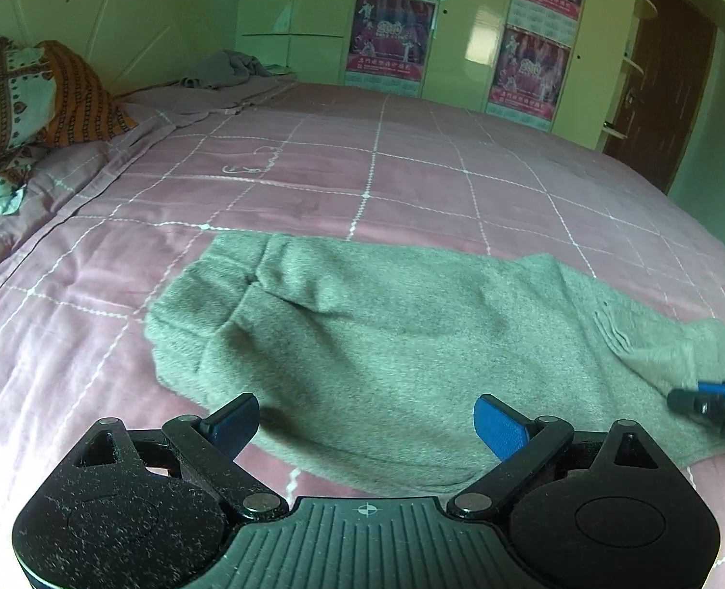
[INFO] distance from the crumpled grey cloth at (222, 70) to the pink checked bedspread at (416, 181): 91 centimetres.
[INFO] distant one of the pink checked bedspread at (416, 181), the crumpled grey cloth at (222, 70): The crumpled grey cloth.
[INFO] additional distance point (455, 294) beyond point (358, 460): 10 centimetres.
